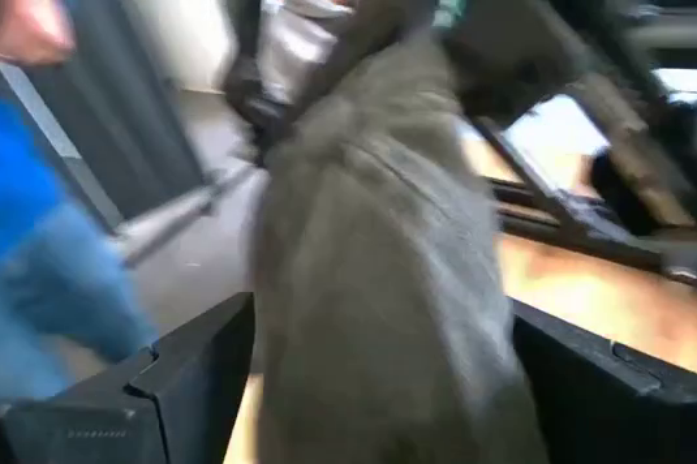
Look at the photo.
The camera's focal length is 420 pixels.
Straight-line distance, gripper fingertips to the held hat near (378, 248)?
approximately 3.2 cm
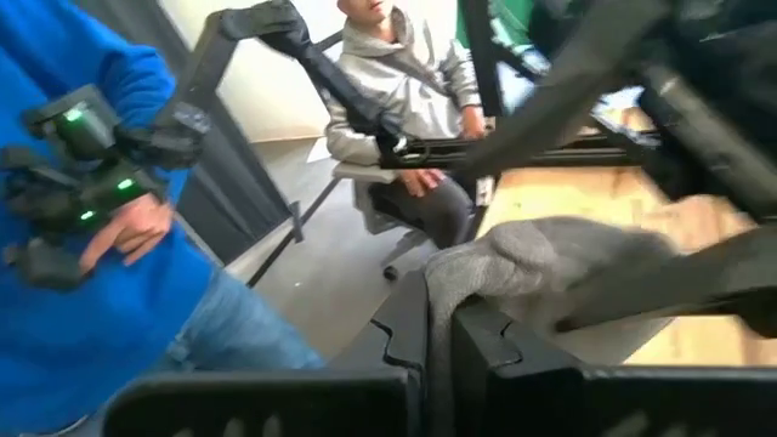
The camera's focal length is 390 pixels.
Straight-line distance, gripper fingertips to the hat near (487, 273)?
approximately 1.8 cm
